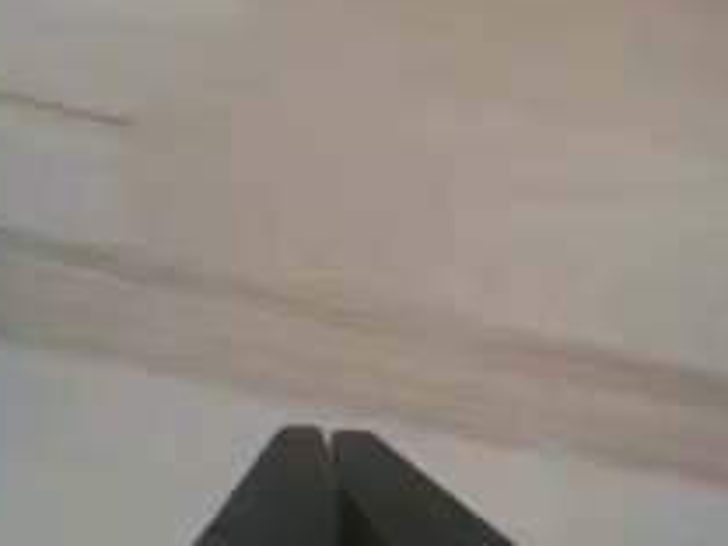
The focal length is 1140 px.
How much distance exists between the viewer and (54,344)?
0.764ft

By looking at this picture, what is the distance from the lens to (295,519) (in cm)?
8.1

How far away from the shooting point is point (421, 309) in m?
0.244

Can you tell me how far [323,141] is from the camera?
0.767 ft

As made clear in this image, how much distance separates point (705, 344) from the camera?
0.256 m

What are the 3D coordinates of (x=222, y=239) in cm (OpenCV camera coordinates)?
(-3.0, -0.7, 23.4)

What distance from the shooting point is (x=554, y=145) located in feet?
0.794

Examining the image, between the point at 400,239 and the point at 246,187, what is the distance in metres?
0.034

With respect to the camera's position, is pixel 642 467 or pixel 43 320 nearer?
pixel 43 320

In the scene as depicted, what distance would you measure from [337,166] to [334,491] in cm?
15.3

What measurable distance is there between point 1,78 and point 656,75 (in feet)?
0.440

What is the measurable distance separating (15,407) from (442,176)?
0.336 ft

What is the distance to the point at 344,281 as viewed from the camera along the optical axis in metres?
0.240

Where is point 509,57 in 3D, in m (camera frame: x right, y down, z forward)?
(0.029, -0.044, 0.237)

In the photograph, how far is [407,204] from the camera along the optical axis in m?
0.239

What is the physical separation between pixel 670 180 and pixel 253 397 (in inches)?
3.90

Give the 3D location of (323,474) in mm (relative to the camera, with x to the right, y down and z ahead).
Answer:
(-4, 16, 90)

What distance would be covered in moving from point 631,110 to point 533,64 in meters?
0.023

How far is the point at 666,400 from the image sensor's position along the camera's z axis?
10.11 inches
